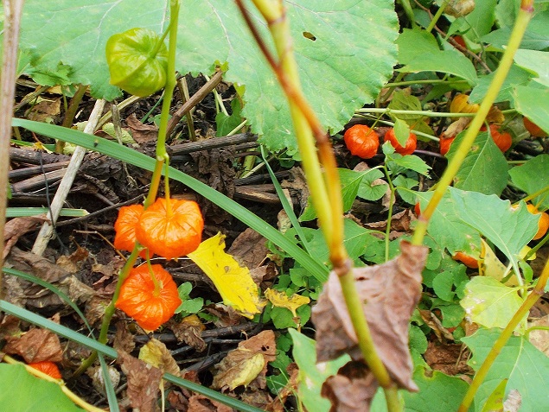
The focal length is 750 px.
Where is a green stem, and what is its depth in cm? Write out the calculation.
Position in the image: (390, 212)
Edges: (386, 166), (386, 261)
Size in the image = 261 - 166 = 95 px
Actual size ≈ 9.4 cm
Distance = focal length · actual size / size in the image = 750 · 9.4 / 95 = 74.2 cm
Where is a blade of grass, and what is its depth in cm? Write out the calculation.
Position in the image: (181, 178)
Edges: (15, 118), (326, 269)
Size in the image = √((326 - 15)² + (269 - 118)²) = 346 px
Actual size ≈ 29.4 cm
Distance = focal length · actual size / size in the image = 750 · 29.4 / 346 = 63.7 cm
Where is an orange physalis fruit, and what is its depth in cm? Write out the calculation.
Position in the image: (149, 296)
Edges: (143, 264), (153, 330)
Size in the image = √((153 - 143)² + (330 - 264)²) = 67 px
Actual size ≈ 5.2 cm
Distance = focal length · actual size / size in the image = 750 · 5.2 / 67 = 58.2 cm
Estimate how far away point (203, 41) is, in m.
0.640
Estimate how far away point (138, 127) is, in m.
0.873
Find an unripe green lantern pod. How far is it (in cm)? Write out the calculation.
Position in the image: (137, 61)
Edges: (125, 31), (150, 93)
Size in the image = √((150 - 125)² + (93 - 31)²) = 67 px
Actual size ≈ 4.2 cm
Distance = focal length · actual size / size in the image = 750 · 4.2 / 67 = 47.0 cm
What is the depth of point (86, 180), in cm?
76.9
